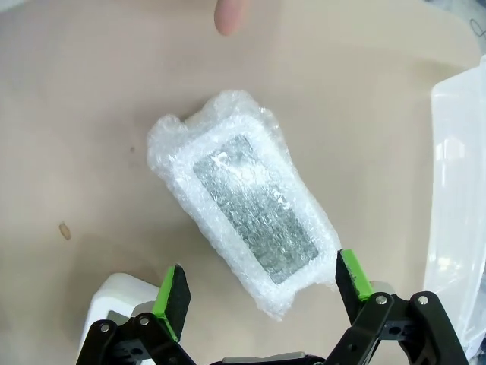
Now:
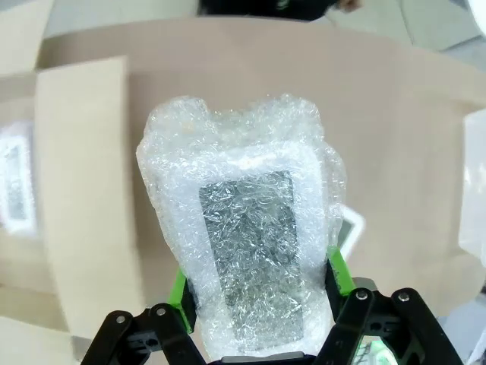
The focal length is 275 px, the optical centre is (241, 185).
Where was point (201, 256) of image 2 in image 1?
moved
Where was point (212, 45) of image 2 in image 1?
out of view
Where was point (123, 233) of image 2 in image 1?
out of view
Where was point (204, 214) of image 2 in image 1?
moved
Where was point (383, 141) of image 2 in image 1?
hidden
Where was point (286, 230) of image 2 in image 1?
moved
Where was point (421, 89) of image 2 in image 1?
[331, 41]
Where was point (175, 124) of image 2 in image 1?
moved
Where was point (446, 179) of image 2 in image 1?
[396, 205]
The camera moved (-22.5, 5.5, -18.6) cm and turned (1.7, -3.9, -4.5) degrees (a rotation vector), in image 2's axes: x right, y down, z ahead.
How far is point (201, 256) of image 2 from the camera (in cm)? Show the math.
Same point in image 1: it moved, so can't triangulate
Depth: about 11.6 cm
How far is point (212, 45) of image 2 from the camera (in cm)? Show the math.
Same point in image 1: out of view, so can't triangulate
Depth: about 36.8 cm
